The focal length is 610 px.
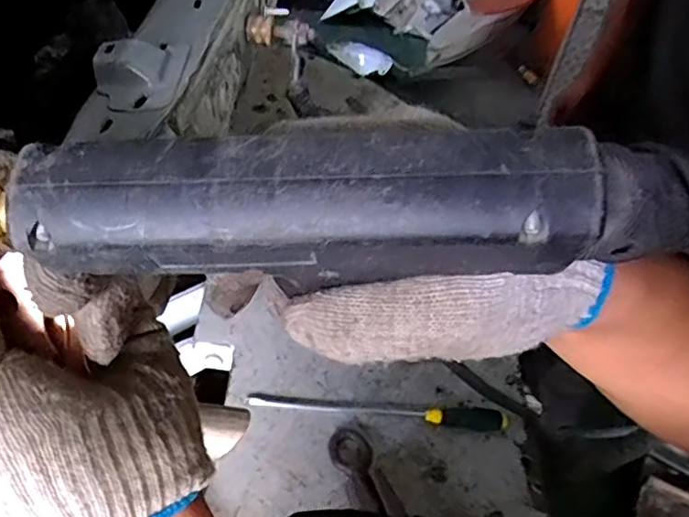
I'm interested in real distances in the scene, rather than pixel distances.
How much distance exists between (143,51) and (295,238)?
0.310 meters

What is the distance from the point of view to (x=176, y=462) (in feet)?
0.690

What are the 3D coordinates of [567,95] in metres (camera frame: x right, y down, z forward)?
(0.451, -0.330, 1.285)

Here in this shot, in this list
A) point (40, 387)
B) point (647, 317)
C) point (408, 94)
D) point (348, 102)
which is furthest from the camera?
point (408, 94)

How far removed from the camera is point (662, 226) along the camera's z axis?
182 millimetres

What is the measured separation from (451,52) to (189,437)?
268.9 cm

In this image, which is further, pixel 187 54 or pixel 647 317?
pixel 187 54

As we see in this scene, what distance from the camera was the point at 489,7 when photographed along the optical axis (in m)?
2.701

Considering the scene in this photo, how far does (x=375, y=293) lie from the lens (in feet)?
0.660

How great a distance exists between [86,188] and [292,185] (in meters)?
0.059

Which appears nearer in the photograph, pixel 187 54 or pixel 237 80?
pixel 187 54

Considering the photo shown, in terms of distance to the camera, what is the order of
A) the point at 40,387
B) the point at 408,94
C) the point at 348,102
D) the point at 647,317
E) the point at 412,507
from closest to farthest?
the point at 40,387
the point at 647,317
the point at 412,507
the point at 348,102
the point at 408,94

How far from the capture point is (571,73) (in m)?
2.301

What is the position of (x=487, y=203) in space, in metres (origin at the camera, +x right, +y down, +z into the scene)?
(0.038, -0.015, 0.166)

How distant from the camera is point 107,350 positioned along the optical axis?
21.1 centimetres

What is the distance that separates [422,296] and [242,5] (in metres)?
0.399

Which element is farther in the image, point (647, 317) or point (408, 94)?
point (408, 94)

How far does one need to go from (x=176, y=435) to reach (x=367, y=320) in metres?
0.082

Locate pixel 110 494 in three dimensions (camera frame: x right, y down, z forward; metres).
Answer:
(-0.076, 0.077, 0.192)

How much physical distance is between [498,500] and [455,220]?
85.3 centimetres

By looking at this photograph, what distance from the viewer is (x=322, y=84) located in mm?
1615

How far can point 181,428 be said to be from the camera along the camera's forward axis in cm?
22.0

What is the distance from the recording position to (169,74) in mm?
416
